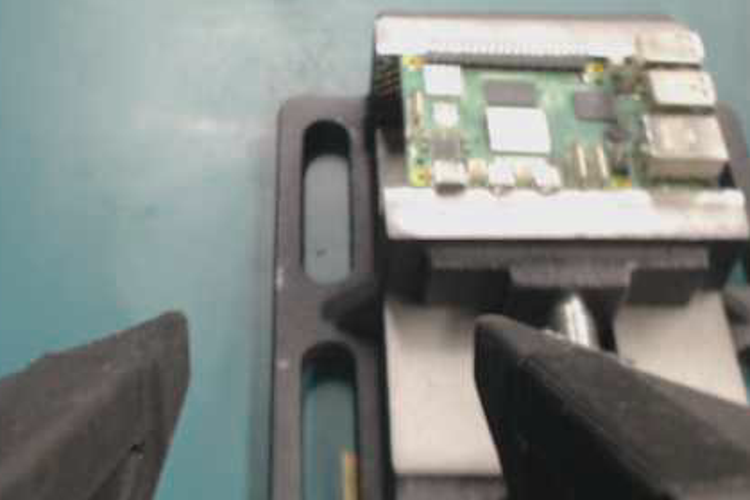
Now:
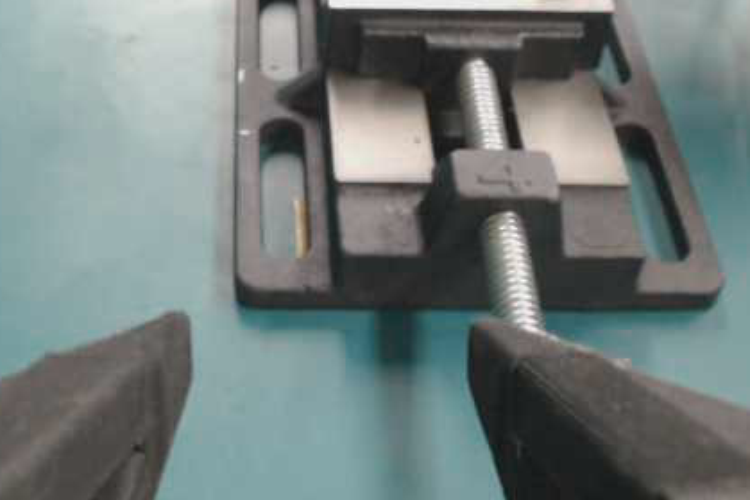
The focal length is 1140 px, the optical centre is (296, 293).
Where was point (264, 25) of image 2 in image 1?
[308, 187]
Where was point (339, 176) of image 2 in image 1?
[398, 463]
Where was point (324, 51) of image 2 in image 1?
[382, 271]
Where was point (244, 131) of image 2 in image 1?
[282, 362]
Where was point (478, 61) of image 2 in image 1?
[575, 303]
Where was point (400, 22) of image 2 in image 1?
[477, 251]
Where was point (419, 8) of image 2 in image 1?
[502, 237]
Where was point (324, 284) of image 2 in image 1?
out of view
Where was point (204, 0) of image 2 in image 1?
[238, 149]
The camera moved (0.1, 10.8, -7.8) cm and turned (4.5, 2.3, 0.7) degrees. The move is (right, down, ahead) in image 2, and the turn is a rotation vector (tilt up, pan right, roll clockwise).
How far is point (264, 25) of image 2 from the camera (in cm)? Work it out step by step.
Same point in image 1: (308, 187)
Lens distortion: small
With the camera's turn undone = (308, 187) rotated by (-4.5, -2.3, -0.7) degrees = (262, 277)
Shift in y = 277 − 25 = 252 px
Pixels from centre = 277 − 293 = -16 px
Depth = (focal length × move down − pixels from centre × move ahead) ÷ shift = (1140 × 10.8 − (-16) × (-7.8)) ÷ 252 = (12312 − 124.8) ÷ 252 = 12187.2 ÷ 252 = 48.4 cm
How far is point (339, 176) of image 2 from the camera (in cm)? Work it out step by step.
Same point in image 1: (398, 463)
Lens distortion: small
With the camera's turn undone = (398, 463) rotated by (-4.5, -2.3, -0.7) degrees = (356, 554)
Shift in y = 554 − 176 = 378 px
Pixels from centre = 554 − 293 = 261 px
Depth = (focal length × move down − pixels from centre × move ahead) ÷ shift = (1140 × 10.8 − 261 × (-7.8)) ÷ 378 = (12312 − (-2035.8)) ÷ 378 = 14347.8 ÷ 378 = 38.0 cm
